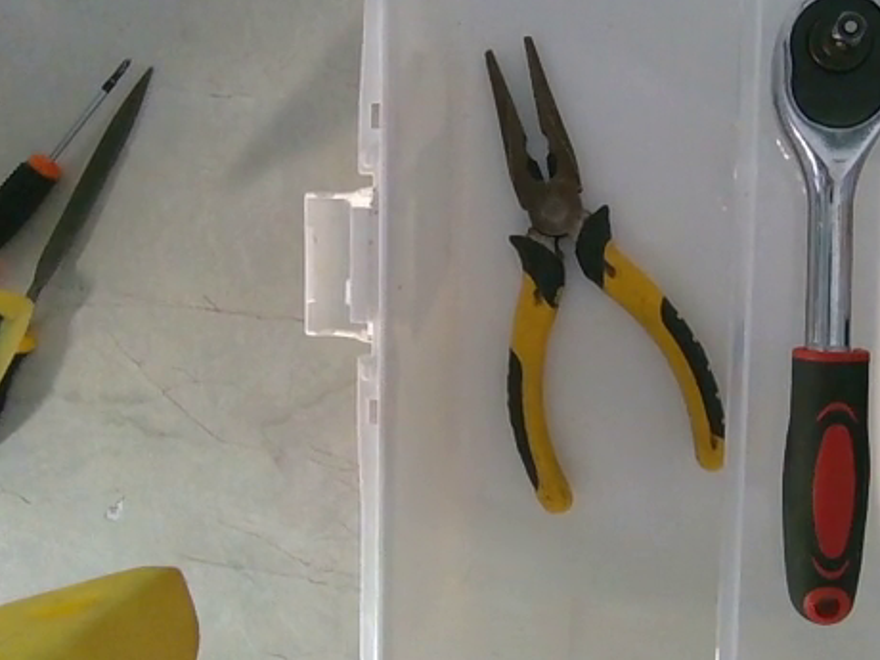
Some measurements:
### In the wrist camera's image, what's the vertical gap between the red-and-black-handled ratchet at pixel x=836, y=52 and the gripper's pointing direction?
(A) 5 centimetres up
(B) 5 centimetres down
A

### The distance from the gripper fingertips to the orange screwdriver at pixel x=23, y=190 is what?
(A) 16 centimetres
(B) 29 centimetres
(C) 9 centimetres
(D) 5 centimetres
B

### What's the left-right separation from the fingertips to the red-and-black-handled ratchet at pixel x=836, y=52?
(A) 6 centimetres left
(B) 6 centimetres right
B

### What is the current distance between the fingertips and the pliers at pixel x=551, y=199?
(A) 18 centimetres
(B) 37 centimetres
A

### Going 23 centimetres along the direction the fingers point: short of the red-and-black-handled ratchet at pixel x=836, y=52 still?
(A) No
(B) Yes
A

